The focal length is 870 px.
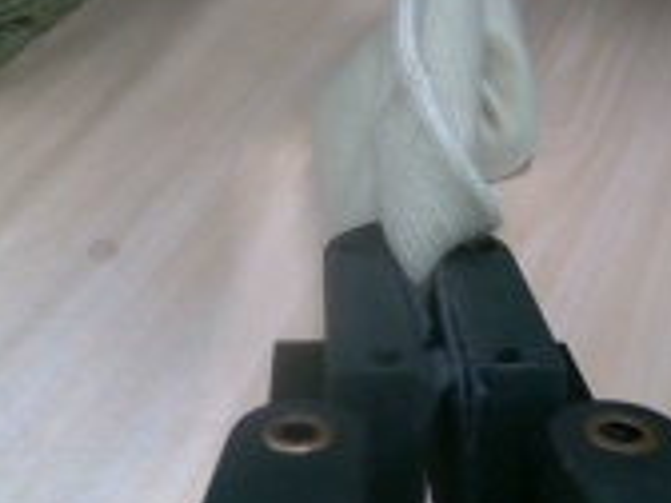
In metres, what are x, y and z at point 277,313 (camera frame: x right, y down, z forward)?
(-0.013, 0.013, 0.189)

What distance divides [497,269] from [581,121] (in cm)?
17.5

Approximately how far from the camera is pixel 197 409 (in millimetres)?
171

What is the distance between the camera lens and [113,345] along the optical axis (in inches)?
6.89

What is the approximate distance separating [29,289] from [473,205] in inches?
4.34

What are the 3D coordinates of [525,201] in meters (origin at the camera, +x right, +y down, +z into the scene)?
(0.051, -0.013, 0.231)

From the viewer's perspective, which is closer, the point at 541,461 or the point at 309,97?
the point at 541,461

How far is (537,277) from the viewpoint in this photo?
0.710 feet

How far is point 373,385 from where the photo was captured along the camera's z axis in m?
0.079

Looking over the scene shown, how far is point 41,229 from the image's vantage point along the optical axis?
187 millimetres

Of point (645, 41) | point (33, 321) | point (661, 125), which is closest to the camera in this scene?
point (33, 321)

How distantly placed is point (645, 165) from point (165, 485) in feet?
0.553

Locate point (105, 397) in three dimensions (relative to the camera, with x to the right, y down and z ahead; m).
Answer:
(-0.044, 0.028, 0.168)

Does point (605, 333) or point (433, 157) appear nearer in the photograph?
point (433, 157)

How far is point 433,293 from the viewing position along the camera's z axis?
99mm

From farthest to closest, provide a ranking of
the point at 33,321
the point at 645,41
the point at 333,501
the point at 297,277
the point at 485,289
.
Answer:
1. the point at 645,41
2. the point at 297,277
3. the point at 33,321
4. the point at 485,289
5. the point at 333,501

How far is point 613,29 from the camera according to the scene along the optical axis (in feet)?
0.963

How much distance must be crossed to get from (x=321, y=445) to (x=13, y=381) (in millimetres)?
111

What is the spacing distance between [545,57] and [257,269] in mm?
131

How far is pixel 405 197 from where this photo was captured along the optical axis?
10.3 cm

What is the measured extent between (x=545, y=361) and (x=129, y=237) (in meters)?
0.131

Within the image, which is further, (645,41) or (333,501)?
(645,41)

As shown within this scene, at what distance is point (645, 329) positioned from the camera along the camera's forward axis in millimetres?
216
